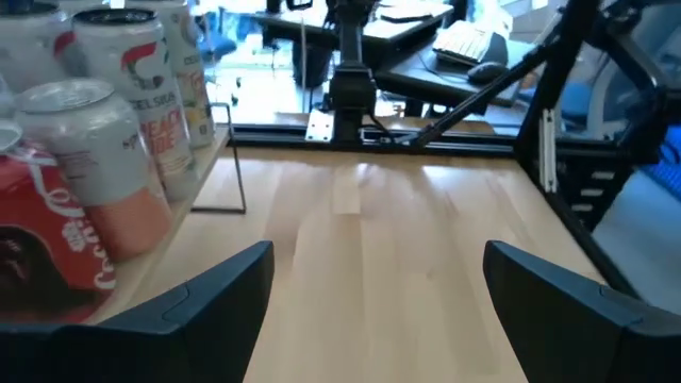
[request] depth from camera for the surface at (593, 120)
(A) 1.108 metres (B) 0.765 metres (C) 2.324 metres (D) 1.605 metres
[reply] (D)
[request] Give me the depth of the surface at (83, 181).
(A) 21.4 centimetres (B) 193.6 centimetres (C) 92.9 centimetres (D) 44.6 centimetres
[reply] (A)
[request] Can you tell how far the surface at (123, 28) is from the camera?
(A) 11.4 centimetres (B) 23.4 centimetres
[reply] (B)
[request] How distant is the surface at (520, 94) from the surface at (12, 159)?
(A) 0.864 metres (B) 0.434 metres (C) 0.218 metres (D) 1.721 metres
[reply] (A)
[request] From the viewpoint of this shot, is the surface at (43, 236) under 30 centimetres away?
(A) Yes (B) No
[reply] (A)
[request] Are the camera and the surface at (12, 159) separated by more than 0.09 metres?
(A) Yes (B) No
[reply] (A)
